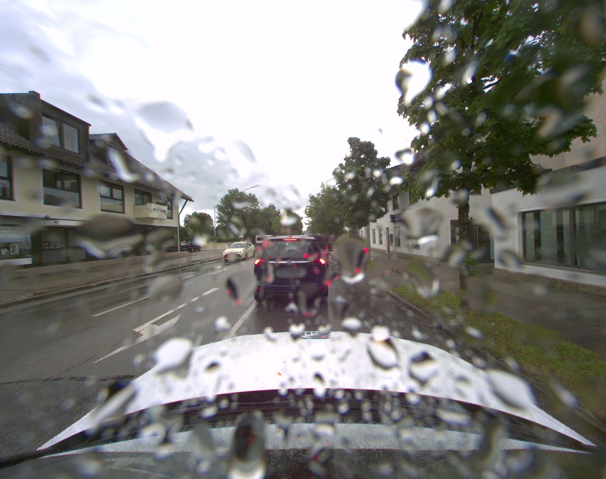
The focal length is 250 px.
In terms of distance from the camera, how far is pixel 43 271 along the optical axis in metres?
12.6

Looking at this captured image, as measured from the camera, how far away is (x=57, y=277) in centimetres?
1169

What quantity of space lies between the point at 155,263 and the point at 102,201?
5.58 metres

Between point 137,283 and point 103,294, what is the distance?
1761 millimetres

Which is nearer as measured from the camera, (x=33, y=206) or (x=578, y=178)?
(x=578, y=178)

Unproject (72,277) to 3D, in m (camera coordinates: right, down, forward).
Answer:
(-10.10, 1.67, 11.12)

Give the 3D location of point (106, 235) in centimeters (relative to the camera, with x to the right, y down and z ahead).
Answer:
(-1823, -41, 2343)

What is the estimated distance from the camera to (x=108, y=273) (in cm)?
1268

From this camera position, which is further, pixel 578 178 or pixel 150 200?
pixel 150 200

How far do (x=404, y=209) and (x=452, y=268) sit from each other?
4318 mm

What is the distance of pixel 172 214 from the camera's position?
26.0 m

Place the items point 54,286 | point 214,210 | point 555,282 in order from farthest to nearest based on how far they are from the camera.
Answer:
point 214,210 → point 54,286 → point 555,282

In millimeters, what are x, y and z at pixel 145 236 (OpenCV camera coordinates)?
(-16912, -337, 27064)

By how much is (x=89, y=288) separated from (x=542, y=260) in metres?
14.9

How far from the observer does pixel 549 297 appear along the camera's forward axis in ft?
17.8

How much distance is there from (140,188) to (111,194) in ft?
10.3

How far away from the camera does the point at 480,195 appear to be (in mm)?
12697

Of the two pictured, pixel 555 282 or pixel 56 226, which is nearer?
pixel 555 282

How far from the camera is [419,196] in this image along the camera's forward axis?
5107 millimetres

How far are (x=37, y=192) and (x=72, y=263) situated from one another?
4284 mm

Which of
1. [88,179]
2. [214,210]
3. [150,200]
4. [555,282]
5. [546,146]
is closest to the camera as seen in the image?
[546,146]

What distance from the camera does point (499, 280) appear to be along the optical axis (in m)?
7.91

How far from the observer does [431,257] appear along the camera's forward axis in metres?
13.5
